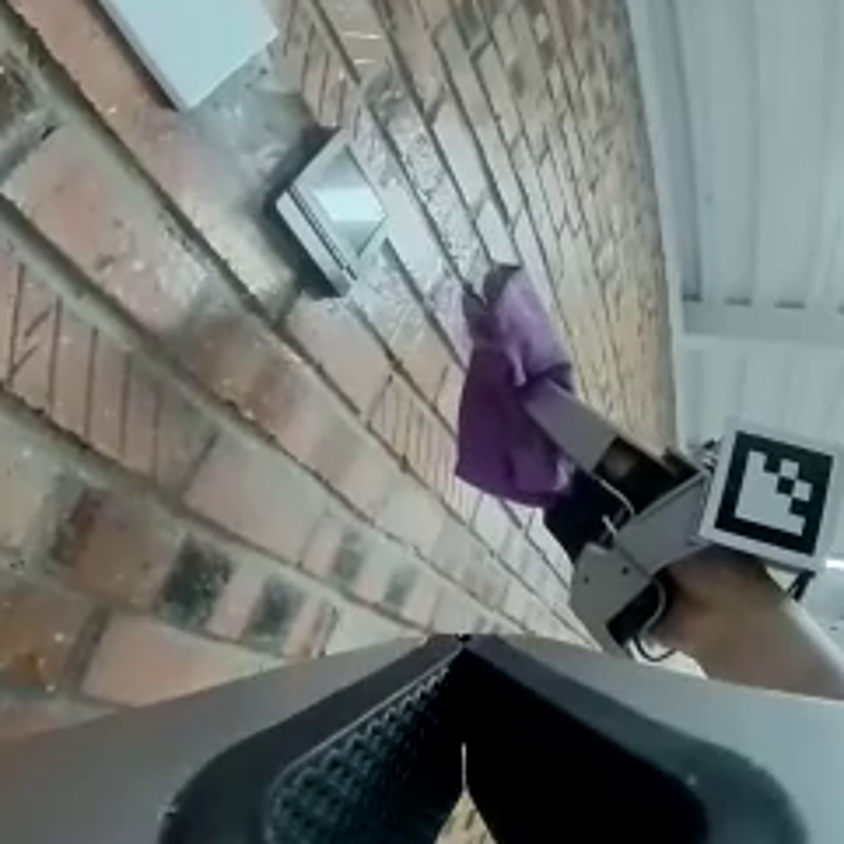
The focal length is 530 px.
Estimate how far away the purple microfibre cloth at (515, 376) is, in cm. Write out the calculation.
Actual size ≈ 14.4 cm
Opposite edges: (511, 497), (520, 270)
Size in pixels = √((520 − 511)² + (497 − 270)²) = 227 px
Depth = focal length × actual size / size in pixels = 530 × 14.4 / 227 = 33.6 cm
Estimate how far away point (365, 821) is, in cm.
7.1
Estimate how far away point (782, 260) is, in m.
1.807
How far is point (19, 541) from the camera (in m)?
0.203
